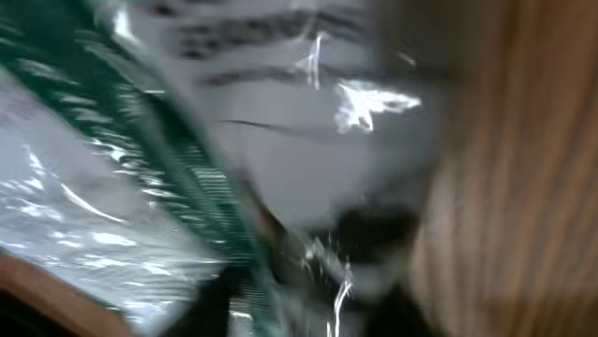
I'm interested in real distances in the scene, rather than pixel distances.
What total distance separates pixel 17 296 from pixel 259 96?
0.482 ft

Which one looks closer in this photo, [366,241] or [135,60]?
[135,60]

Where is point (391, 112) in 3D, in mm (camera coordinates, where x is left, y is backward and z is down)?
(-19, -62, -12)

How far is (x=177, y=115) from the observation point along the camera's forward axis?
6.6cm

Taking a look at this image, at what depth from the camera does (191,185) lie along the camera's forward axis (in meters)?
0.078

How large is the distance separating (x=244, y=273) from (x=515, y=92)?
3.47 inches

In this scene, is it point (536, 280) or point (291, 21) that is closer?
point (291, 21)

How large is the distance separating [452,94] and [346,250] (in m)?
0.050

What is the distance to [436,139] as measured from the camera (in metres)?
0.067

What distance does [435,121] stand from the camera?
0.064 meters

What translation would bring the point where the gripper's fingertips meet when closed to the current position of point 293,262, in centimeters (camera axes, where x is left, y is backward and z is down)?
(0.1, 0.3, -0.5)

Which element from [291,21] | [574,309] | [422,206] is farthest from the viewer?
[574,309]

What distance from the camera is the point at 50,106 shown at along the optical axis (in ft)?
0.225

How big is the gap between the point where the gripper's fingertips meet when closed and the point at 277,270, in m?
0.006

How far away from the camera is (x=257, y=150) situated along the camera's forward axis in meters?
0.069

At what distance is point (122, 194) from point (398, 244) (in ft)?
0.257

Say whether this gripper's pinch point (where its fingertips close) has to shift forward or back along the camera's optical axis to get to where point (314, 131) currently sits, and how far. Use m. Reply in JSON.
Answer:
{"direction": "back", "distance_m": 0.030}

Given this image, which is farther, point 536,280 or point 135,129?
point 536,280

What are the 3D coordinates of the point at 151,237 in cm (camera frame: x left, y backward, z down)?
(4.5, -9.1, 2.1)

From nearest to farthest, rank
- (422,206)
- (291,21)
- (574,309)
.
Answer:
(291,21)
(422,206)
(574,309)

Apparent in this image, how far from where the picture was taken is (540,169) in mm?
73

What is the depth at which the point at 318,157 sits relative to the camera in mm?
69

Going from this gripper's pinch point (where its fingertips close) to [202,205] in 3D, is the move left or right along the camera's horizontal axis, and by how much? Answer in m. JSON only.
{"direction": "left", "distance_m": 0.025}

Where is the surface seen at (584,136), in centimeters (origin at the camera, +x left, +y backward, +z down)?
(-6.4, -6.7, -0.7)

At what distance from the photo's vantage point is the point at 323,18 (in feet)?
0.181

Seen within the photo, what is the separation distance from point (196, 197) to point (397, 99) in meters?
0.055

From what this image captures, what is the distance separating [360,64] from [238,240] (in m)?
0.059
